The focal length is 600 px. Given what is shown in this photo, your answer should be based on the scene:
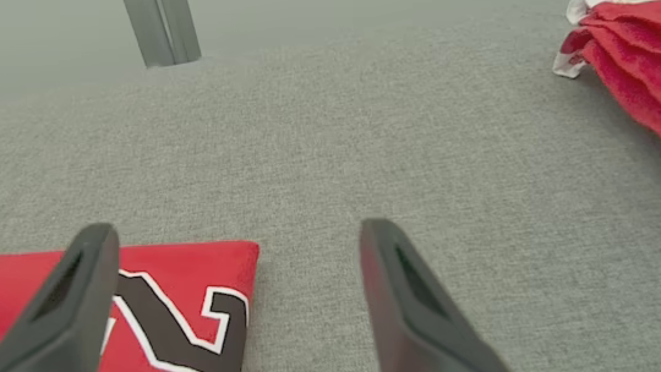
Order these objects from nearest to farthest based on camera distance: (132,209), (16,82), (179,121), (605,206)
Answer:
(605,206) → (132,209) → (179,121) → (16,82)

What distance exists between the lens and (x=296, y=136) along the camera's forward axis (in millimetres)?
328

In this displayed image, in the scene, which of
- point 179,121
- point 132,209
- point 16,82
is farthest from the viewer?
point 16,82

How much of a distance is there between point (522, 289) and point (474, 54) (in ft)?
0.627

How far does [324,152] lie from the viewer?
1.027 feet

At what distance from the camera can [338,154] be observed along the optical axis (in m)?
0.310

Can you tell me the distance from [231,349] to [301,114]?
0.173 metres

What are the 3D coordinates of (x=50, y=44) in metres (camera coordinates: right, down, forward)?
(-0.351, -0.180, 0.714)

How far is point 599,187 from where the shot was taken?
0.274 meters

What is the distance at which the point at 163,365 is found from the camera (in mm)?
188

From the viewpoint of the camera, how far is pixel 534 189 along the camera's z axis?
278 mm

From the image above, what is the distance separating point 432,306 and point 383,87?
28.2 centimetres

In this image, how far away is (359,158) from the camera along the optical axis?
307 millimetres

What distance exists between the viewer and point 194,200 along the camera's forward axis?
11.54 inches

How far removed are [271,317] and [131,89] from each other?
254 mm

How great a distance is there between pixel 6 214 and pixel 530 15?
35.5 centimetres

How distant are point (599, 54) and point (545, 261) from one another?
118 mm

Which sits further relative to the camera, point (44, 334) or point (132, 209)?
point (132, 209)

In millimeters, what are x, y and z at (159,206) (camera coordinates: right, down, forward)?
(-85, 10, 291)

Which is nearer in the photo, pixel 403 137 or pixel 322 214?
pixel 322 214

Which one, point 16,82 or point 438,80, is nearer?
point 438,80

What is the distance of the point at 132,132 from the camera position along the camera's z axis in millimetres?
355

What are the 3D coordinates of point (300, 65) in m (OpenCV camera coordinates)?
(-0.021, -0.081, 0.410)
